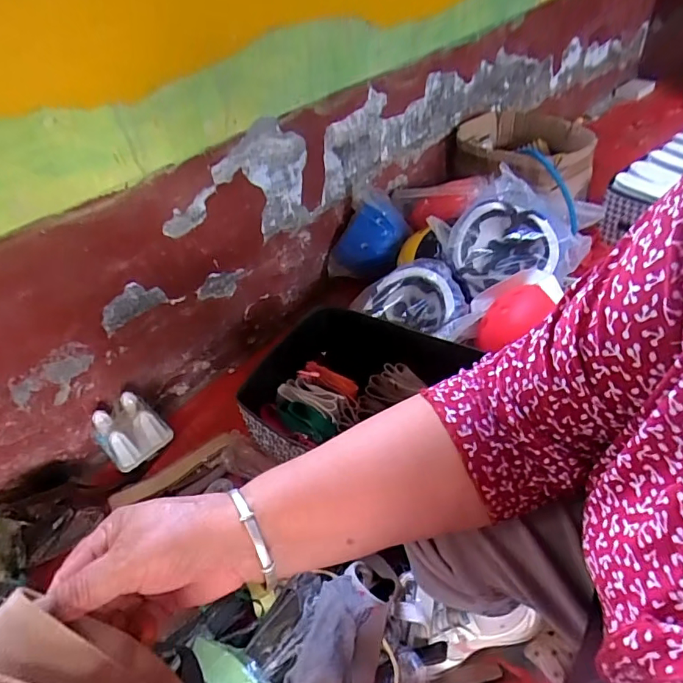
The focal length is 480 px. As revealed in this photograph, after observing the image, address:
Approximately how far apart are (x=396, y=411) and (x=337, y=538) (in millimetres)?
98

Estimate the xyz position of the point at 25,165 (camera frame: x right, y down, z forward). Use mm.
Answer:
(-508, -283, 780)

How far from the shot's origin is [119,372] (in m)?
1.020

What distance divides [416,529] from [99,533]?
19.8 centimetres

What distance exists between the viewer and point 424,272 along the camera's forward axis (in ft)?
3.629

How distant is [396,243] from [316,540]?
3.437 feet

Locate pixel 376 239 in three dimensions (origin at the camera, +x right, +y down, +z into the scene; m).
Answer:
(0.092, -0.268, 1.274)

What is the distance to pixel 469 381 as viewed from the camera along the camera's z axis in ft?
1.171

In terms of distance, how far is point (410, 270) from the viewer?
43.71 inches

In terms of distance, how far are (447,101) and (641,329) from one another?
1.328 metres

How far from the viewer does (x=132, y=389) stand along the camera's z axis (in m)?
1.055

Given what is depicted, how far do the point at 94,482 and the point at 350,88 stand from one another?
1027mm

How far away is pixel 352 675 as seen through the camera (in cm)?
57.2

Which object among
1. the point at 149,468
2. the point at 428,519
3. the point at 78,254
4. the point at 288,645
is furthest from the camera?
the point at 149,468

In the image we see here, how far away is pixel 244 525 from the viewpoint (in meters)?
0.282

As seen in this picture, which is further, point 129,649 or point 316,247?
point 316,247

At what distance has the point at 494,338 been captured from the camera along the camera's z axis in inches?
39.72

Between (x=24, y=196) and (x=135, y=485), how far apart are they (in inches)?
22.47

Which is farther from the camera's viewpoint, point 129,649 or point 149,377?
point 149,377

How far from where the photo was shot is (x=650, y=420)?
0.785 ft

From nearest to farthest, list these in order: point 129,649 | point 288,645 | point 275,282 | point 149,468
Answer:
point 129,649 < point 288,645 < point 149,468 < point 275,282

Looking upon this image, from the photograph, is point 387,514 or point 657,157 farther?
point 657,157

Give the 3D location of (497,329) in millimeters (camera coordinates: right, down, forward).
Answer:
(324, -25, 1004)
